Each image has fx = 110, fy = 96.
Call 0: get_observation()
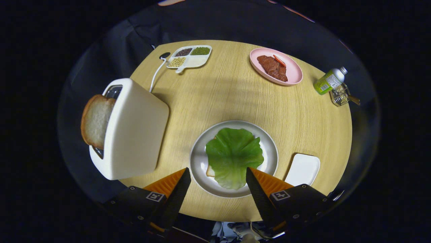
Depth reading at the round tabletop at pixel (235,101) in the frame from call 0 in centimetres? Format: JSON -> {"value_cm": 28.5}
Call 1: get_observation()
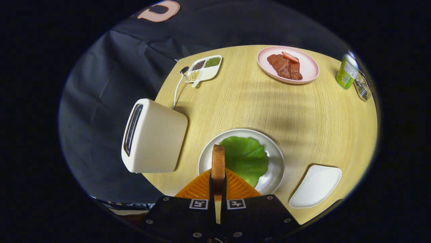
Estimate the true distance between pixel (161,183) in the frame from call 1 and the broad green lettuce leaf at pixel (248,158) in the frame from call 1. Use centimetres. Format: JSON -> {"value_cm": 36.4}
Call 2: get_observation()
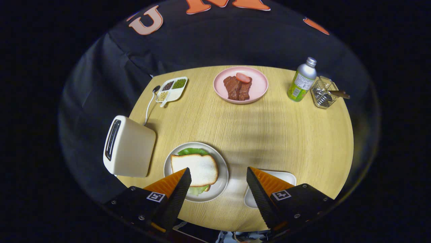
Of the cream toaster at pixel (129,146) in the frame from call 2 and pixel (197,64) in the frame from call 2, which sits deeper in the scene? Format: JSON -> {"value": "pixel (197,64) in the frame from call 2"}
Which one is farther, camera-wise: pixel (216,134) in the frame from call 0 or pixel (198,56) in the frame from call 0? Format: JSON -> {"value": "pixel (198,56) in the frame from call 0"}
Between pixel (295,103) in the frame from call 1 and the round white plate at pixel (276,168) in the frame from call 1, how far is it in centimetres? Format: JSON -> {"value_cm": 18.3}
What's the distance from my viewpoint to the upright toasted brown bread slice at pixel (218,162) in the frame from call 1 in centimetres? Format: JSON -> {"value_cm": 12.1}
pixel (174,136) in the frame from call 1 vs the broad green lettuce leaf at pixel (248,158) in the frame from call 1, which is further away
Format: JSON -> {"value": "pixel (174,136) in the frame from call 1"}
